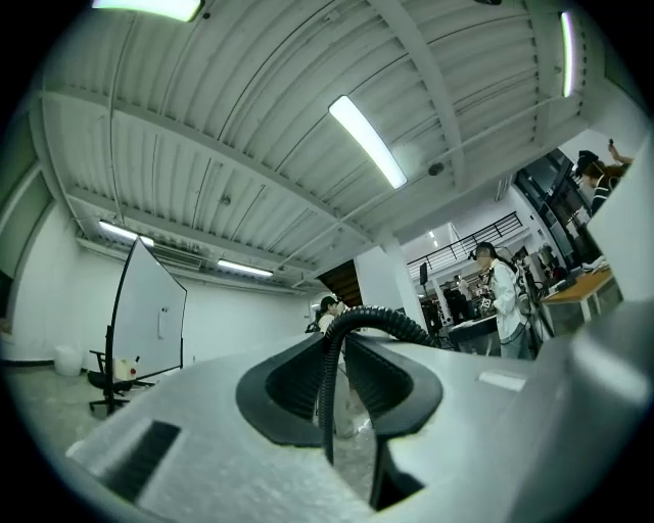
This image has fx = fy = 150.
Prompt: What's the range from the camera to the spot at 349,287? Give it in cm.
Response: Around 424.0 centimetres.

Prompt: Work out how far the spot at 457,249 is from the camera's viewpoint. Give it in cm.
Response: Around 599.2 centimetres.

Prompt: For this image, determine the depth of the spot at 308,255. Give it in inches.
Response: Around 140.2 inches.

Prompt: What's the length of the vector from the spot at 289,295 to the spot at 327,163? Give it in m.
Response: Around 4.083 metres.

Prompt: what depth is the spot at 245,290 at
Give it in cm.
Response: Around 382.7 centimetres.

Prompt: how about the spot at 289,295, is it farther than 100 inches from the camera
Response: Yes.

